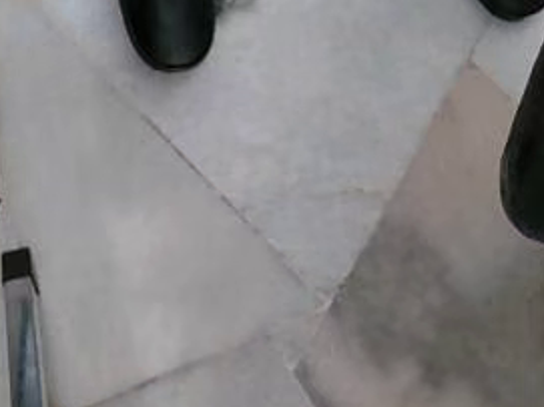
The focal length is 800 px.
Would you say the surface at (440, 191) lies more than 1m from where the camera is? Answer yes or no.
no

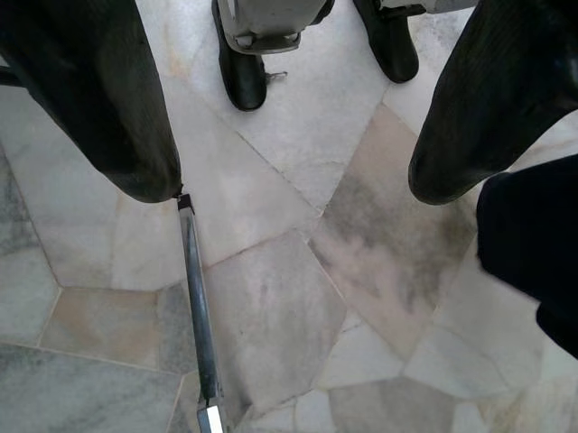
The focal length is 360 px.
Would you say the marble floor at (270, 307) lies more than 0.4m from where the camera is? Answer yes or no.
yes

